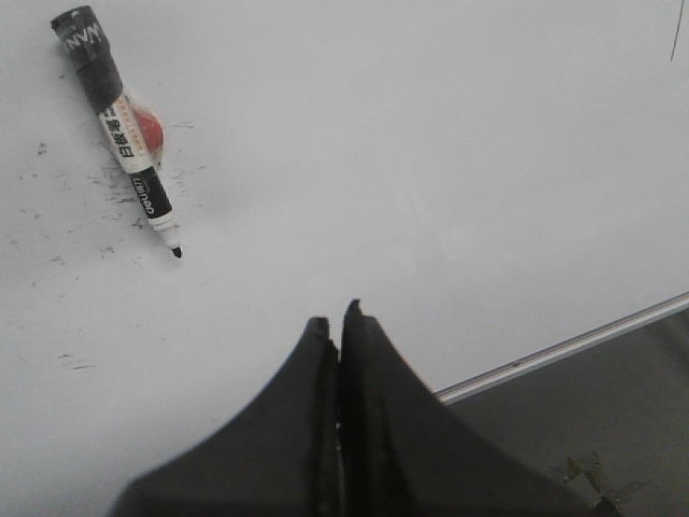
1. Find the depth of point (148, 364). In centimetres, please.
36.1 cm
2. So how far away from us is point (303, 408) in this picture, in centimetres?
8.0 cm
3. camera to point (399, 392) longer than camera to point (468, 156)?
no
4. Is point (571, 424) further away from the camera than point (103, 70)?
yes
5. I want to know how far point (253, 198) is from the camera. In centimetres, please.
33.4 cm
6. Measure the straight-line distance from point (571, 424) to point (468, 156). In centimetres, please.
94.8 cm
